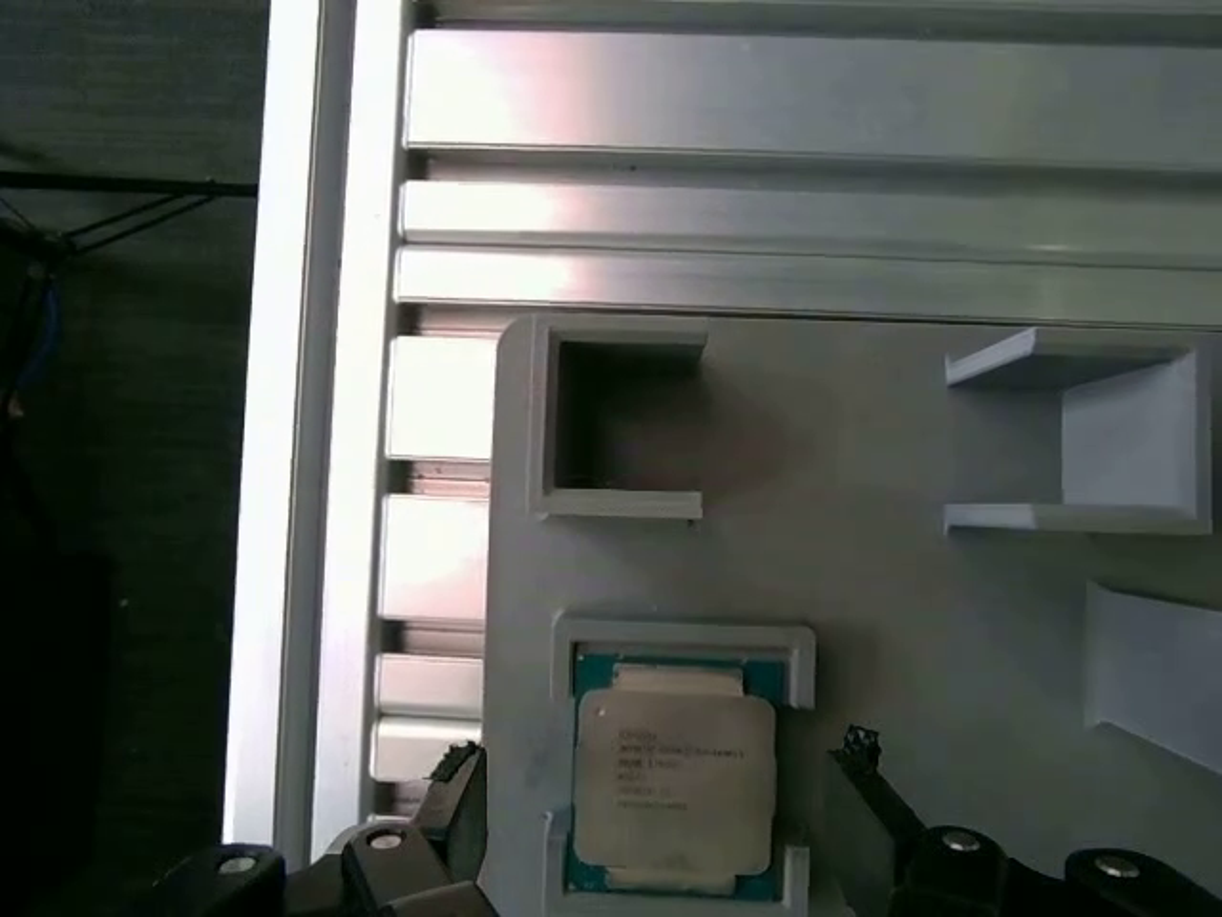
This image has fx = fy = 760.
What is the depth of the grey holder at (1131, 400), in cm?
14.1
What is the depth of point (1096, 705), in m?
0.17
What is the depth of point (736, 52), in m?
0.19
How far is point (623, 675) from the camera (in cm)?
16.5
